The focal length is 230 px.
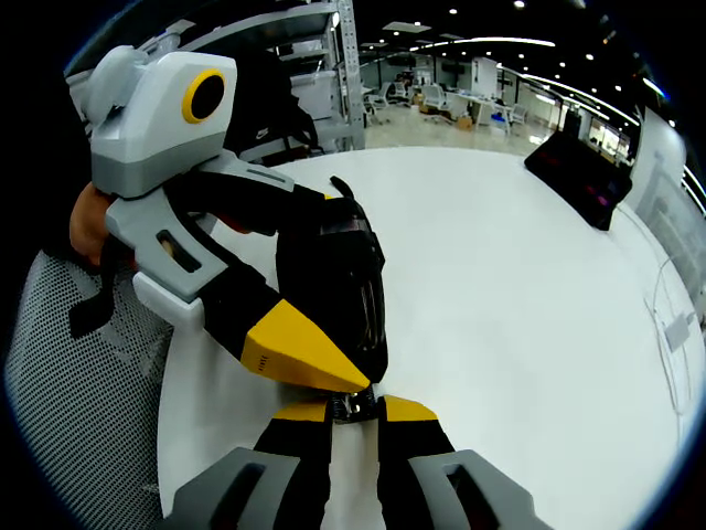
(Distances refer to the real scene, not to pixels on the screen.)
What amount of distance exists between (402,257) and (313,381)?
149mm

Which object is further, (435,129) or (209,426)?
(435,129)

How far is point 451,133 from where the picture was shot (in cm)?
264.0

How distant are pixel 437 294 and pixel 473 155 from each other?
15.53 inches

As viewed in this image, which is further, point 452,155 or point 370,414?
point 452,155

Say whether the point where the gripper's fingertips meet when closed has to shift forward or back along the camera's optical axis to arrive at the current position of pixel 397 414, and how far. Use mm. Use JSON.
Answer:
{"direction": "back", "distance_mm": 42}

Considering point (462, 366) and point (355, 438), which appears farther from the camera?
point (462, 366)

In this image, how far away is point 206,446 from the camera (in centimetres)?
10.4

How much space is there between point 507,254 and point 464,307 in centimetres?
8.8

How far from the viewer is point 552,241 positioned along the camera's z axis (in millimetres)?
203

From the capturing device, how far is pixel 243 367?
0.147 metres

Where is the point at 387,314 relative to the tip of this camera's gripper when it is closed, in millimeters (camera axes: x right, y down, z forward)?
(20, -36, 46)

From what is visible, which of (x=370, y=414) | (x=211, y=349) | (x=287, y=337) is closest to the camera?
(x=287, y=337)

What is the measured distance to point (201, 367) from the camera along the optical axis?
146 mm

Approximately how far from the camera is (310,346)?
3.19 inches

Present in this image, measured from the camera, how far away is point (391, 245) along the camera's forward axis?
0.220m

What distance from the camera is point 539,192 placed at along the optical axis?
27.9cm

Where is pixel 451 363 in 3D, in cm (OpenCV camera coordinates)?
(6.4, 5.5, 13.8)

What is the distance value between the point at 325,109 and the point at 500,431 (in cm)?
141.4

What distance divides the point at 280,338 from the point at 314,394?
0.260 ft

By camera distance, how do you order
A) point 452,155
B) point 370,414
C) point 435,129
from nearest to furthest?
point 370,414, point 452,155, point 435,129

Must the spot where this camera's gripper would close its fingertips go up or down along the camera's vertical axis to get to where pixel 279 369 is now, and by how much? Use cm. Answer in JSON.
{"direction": "up", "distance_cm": 2.9}

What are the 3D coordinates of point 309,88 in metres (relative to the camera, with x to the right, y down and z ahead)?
(-0.234, -0.975, 0.882)

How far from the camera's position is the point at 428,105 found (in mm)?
3179

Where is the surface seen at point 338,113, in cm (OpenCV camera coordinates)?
(-9.9, -95.8, 109.4)

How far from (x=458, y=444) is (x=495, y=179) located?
1.227 ft

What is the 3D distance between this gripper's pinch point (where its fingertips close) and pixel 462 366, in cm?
6.8
